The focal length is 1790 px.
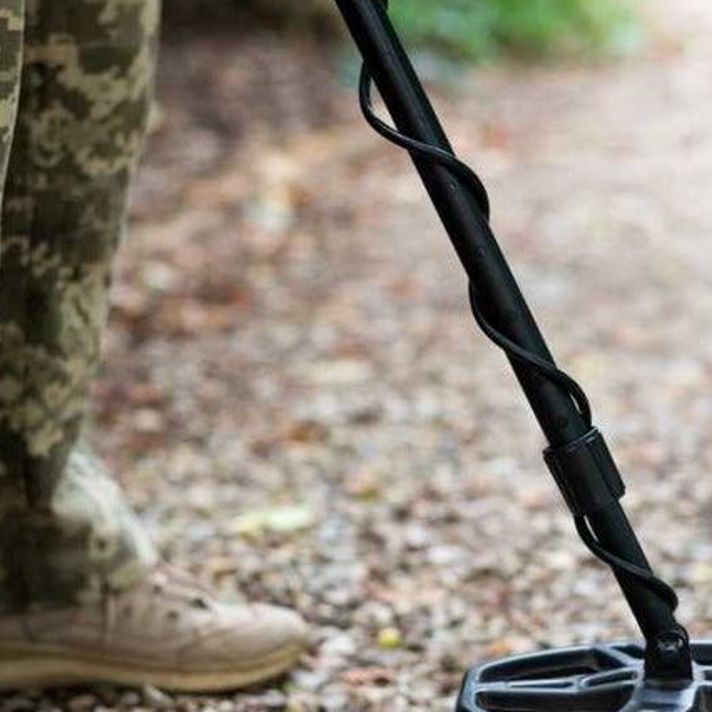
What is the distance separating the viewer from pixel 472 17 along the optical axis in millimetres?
7317

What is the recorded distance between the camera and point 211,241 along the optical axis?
4.73 m

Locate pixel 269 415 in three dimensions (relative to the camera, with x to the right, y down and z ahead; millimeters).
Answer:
(-167, 115, 3468)

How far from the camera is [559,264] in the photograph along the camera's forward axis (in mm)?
4440

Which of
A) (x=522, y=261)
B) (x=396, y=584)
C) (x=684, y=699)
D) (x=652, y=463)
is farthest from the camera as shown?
(x=522, y=261)

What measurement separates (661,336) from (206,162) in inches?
81.8

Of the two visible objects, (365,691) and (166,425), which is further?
(166,425)

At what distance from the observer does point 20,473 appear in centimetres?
210

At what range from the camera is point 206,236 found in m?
4.78

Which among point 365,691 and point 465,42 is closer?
point 365,691

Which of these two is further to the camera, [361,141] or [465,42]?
[465,42]

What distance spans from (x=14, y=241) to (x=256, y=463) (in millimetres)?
1213

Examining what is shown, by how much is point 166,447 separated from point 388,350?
74 cm

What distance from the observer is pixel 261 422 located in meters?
3.43

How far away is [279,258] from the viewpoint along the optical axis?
4.61 m

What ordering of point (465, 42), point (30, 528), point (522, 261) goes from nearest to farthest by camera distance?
point (30, 528)
point (522, 261)
point (465, 42)

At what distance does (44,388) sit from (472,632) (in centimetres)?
71

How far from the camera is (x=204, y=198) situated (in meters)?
5.13

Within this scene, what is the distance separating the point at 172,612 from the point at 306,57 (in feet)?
16.6

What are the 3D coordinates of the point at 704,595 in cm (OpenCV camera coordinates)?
(49, 34, 253)

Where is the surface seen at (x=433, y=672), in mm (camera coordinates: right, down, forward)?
(100, 406, 2281)

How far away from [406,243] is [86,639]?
2690 millimetres

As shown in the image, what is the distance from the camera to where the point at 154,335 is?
3.98m
